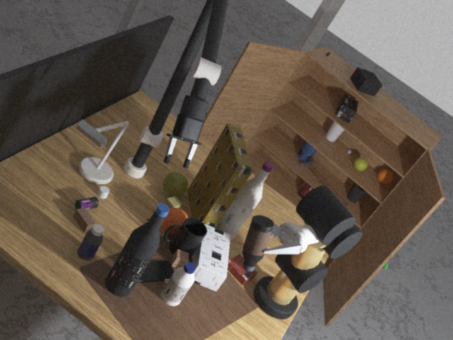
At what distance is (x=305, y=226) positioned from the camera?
5.408 feet

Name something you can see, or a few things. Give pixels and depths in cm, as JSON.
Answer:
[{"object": "bottle", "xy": [256, 241], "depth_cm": 151.4}]

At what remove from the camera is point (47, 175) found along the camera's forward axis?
1.897 metres

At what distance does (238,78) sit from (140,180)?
3.053 ft

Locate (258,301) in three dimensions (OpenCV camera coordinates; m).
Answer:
(0.095, 0.387, 1.897)

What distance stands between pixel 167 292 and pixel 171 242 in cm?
20.1

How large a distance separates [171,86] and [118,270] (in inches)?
23.37

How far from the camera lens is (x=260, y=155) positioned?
3421 mm

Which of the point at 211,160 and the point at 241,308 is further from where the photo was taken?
the point at 211,160

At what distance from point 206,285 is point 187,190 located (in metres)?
0.406

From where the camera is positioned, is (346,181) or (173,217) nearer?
(173,217)

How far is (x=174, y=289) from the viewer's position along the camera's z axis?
1709mm

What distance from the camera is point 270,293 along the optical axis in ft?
6.241

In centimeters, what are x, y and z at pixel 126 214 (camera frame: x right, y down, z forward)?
(-30.1, 13.3, 193.1)

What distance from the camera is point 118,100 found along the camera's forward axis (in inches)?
93.63

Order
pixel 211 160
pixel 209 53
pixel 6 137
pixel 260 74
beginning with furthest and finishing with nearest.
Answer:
pixel 260 74
pixel 211 160
pixel 6 137
pixel 209 53

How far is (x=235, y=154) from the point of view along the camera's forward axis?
6.180 feet

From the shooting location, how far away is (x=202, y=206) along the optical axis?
2.007m
